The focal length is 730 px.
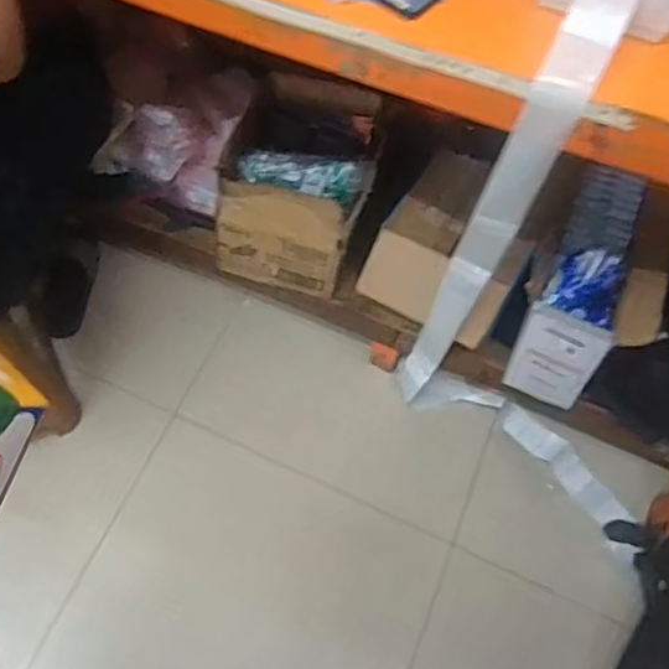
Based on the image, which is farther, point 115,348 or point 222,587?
point 115,348

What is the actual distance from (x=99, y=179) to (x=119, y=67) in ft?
0.832

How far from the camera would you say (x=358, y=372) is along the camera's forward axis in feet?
5.154

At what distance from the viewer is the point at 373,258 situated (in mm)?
1393

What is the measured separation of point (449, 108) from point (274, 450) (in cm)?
84.5

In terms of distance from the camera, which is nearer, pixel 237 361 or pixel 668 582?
pixel 668 582

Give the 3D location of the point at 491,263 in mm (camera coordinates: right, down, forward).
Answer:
(229, -110, 1104)

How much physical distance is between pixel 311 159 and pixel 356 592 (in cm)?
82.8

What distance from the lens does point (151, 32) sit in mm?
1480

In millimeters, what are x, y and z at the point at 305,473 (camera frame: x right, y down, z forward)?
(-66, 281, 1515)

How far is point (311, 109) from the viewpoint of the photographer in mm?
1386

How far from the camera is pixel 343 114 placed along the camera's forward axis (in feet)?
4.597

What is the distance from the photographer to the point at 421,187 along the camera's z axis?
1.439 m

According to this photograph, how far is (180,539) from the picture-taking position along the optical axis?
144.1 centimetres

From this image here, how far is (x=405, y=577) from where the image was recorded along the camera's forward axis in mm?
1423

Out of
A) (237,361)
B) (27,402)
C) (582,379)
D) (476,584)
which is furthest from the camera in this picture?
(237,361)

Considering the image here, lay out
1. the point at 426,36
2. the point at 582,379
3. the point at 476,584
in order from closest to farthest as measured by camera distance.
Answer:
the point at 426,36 < the point at 582,379 < the point at 476,584

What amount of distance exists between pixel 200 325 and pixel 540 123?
912 mm

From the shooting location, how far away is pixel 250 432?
1.524 meters

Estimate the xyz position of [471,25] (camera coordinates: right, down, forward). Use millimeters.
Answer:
(163, -375, 868)

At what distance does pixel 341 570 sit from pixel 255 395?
15.02 inches

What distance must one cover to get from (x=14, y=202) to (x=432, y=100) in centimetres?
69.1

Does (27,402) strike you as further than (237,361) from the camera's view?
No
